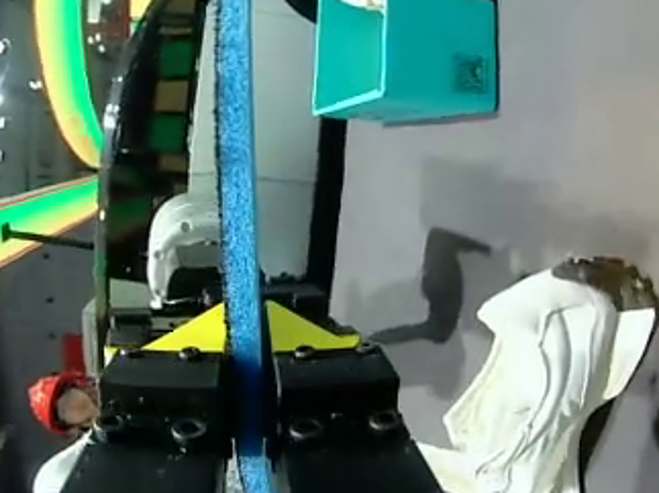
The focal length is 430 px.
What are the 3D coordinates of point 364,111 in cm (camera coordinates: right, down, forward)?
(5.0, -18.3, 57.2)

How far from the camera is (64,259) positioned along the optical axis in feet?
19.49

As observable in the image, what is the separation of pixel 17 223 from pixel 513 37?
7.44m

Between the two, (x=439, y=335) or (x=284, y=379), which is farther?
(x=439, y=335)

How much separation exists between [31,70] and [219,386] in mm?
7606

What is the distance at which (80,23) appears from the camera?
514.1 centimetres

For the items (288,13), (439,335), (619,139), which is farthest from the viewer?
(288,13)

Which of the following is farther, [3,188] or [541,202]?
[3,188]

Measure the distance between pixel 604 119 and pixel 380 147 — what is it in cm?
55.2

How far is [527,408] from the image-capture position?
9.96 inches

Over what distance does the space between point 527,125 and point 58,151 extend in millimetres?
7250

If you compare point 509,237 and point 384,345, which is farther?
point 384,345

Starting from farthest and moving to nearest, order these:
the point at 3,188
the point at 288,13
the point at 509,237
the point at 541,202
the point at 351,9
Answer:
the point at 3,188
the point at 288,13
the point at 351,9
the point at 509,237
the point at 541,202

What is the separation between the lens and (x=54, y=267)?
5.90 metres

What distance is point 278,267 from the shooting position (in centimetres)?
284.6

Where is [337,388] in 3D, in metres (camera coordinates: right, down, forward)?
(0.002, 0.028, 0.083)

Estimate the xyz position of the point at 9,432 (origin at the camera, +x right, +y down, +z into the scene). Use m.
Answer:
(-5.530, 3.929, 5.922)

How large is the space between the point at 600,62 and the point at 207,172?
2.48 meters

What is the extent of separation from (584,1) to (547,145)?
0.14m

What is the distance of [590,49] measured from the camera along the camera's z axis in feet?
0.94

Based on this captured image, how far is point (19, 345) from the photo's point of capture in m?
5.89

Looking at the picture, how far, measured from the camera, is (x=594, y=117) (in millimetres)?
296

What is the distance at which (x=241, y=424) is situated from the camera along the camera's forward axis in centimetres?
9.6
